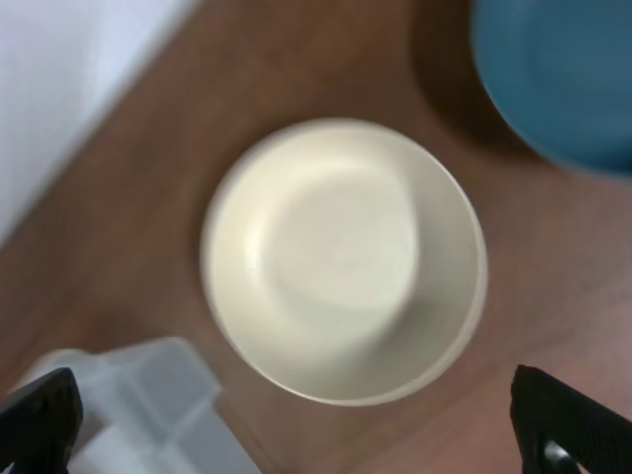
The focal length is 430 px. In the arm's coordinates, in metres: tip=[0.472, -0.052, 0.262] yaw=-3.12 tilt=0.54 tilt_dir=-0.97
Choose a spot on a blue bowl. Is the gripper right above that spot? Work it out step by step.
Blue bowl: pixel (595, 65)
Going straight down, the gripper lands at: (389, 283)
Offset right in the picture ≈ 0.146 m
Offset up in the picture ≈ 0.162 m
Picture right, in the arm's axes = (cos(yaw), sin(yaw)) = (cos(-3.12), sin(-3.12)) = (-1.000, -0.022)
Picture up, in the arm's axes = (-sin(yaw), cos(yaw)) = (0.022, -1.000)
Move = offset right × picture right + offset up × picture up = 0.146 × (-1.000, -0.022) + 0.162 × (0.022, -1.000) = (-0.142, -0.165) m
Target = tip + move = (0.472, -0.052) + (-0.142, -0.165) = (0.330, -0.217) m
Length of the move = √((-0.142)² + (-0.165)²) = 0.218 m
Lined up (within 0.02 m)? 0.218 ≥ 0.02, so no
